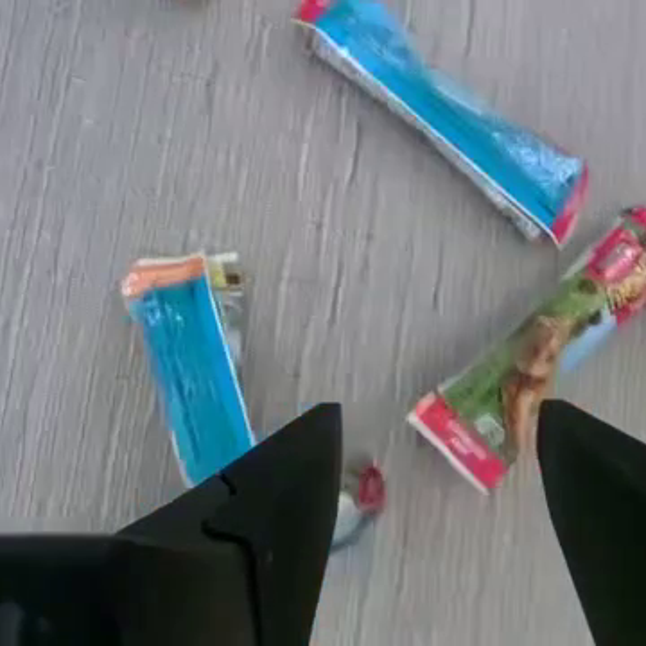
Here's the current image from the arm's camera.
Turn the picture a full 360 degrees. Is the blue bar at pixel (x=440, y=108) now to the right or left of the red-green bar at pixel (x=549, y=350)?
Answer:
left
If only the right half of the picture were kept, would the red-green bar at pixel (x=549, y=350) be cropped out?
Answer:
no
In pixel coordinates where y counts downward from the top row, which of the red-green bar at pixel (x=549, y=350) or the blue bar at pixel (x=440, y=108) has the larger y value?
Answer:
the red-green bar
